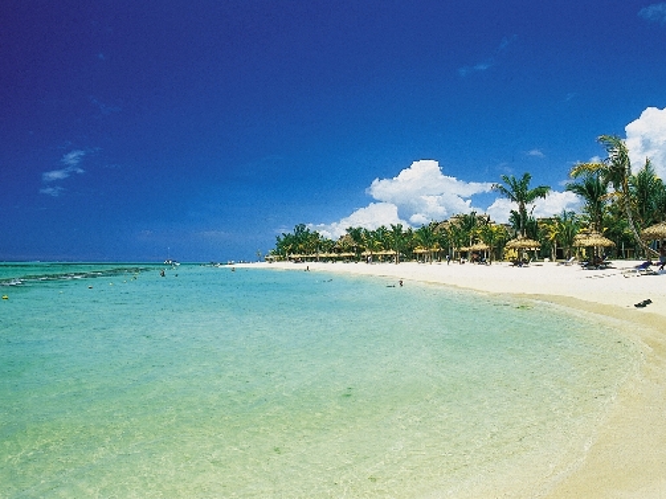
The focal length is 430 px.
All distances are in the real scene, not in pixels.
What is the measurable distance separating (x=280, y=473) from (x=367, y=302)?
15.9 metres

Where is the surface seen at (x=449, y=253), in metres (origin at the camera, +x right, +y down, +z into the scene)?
(16.93, 0.63, 61.49)

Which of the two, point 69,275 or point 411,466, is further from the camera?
point 69,275

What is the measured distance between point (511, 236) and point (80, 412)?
57228 mm

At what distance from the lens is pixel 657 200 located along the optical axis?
39066 millimetres

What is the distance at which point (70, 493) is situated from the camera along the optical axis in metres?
3.92

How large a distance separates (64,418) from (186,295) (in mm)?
20913

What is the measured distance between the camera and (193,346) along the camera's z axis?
34.7 feet

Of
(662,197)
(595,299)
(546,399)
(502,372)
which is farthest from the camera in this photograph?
(662,197)

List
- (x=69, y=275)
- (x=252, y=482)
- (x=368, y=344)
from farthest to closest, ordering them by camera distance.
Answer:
(x=69, y=275) → (x=368, y=344) → (x=252, y=482)

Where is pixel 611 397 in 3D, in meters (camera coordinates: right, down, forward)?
(3.68, 1.97, 5.51)

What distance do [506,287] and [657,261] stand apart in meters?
7.78

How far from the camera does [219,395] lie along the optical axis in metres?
6.63

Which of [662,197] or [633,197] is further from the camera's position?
[662,197]

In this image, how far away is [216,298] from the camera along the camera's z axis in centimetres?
2400

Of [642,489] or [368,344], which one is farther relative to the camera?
[368,344]

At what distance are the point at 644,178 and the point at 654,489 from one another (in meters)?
36.0

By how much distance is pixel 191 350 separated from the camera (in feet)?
33.2

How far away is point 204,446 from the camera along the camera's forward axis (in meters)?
4.79

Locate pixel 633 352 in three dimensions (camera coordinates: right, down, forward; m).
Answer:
(5.66, 1.95, 7.84)

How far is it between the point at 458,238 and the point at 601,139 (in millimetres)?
33568

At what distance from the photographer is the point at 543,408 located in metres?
5.39

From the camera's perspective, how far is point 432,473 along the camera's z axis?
3.94 metres
